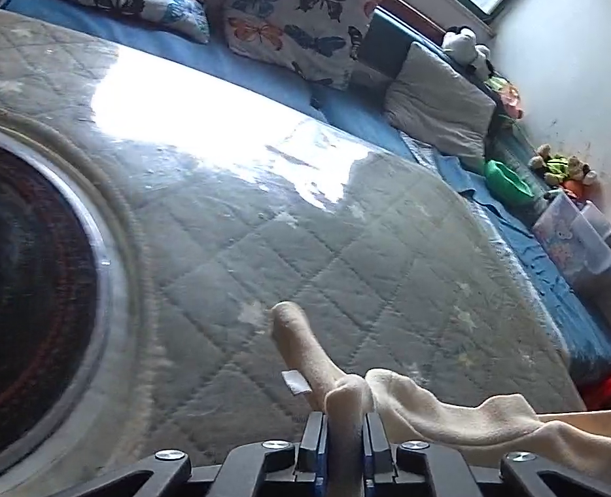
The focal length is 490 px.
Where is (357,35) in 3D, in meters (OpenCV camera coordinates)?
(0.201, -0.900, 1.896)

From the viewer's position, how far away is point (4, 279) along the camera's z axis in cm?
21.4

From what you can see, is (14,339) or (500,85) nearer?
(14,339)

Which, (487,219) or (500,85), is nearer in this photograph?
(487,219)

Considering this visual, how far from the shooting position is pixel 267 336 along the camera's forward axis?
0.289 m

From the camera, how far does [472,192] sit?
189.8cm

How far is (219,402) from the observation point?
0.236 meters

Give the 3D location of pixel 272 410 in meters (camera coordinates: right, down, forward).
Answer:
(-0.018, 0.086, 0.250)

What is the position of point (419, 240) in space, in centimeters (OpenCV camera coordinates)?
(12.2, -0.9, 51.2)

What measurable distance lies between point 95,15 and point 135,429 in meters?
1.430

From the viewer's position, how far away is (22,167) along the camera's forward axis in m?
0.274

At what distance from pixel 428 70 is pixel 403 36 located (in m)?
0.197

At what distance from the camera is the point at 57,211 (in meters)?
0.267

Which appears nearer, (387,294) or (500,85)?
(387,294)

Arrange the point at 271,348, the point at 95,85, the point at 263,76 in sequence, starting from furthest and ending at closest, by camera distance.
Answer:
the point at 263,76 > the point at 95,85 > the point at 271,348

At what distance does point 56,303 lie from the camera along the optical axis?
0.225m

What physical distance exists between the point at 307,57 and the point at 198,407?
71.42 inches

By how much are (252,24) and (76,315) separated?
5.653 ft

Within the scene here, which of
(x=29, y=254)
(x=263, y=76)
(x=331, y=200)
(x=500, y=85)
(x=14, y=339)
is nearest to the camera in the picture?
(x=14, y=339)

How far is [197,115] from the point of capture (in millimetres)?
439

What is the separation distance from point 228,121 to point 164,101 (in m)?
0.069

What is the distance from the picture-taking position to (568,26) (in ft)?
7.820
